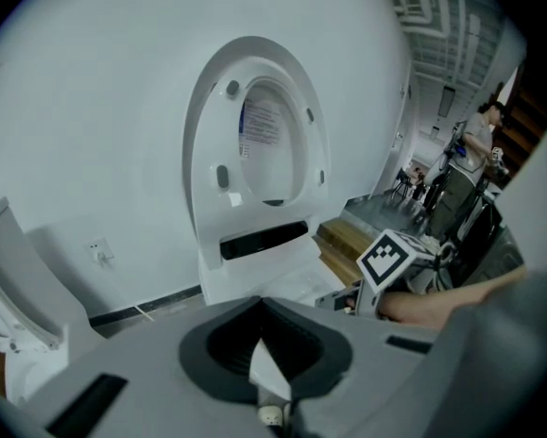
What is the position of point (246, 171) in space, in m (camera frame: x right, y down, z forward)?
(-0.068, -0.121, 0.345)

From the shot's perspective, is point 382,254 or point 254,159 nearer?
point 382,254

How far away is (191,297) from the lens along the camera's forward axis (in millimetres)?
610

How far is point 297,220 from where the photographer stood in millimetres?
456

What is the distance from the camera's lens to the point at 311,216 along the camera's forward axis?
46.3 cm

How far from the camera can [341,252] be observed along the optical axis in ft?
3.446

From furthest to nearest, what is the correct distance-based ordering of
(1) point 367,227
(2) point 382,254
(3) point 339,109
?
1. (1) point 367,227
2. (3) point 339,109
3. (2) point 382,254

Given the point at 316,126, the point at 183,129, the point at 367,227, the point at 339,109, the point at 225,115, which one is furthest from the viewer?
the point at 367,227

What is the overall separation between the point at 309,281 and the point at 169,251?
0.523 m

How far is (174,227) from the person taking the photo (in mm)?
406

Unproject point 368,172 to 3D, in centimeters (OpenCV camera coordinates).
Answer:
(101.4, -50.2, 134.9)

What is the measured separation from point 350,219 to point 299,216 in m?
1.119

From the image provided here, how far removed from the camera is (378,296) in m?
0.130

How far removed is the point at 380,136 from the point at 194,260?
1777mm

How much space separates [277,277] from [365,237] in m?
1.085

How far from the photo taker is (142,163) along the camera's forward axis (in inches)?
10.32

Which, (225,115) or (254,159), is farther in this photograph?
(254,159)

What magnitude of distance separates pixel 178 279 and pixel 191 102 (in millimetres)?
639

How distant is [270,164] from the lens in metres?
0.385

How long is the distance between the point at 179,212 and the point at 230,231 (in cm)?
24.3

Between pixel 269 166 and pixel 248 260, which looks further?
pixel 269 166

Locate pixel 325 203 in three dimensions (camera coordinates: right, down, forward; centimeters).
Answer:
(16.7, -5.1, 44.9)

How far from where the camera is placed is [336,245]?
3.539 feet
